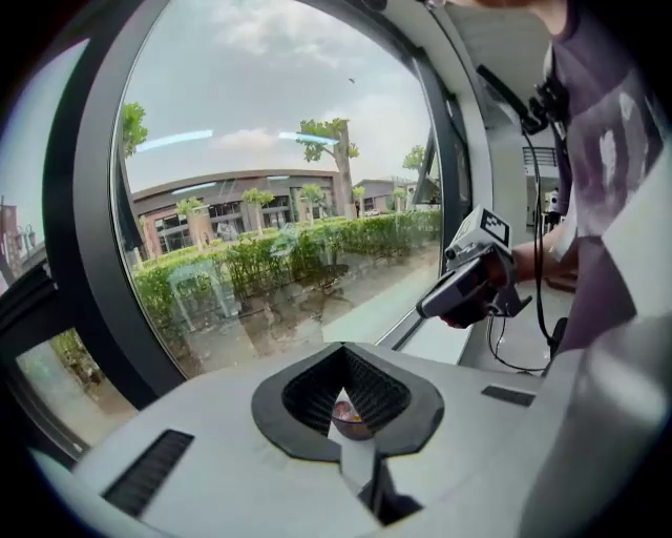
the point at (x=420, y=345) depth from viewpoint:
673mm
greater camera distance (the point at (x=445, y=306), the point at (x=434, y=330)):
The point at (x=434, y=330)
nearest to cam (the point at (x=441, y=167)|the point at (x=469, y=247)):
The point at (x=469, y=247)
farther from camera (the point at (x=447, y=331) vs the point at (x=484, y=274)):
The point at (x=447, y=331)
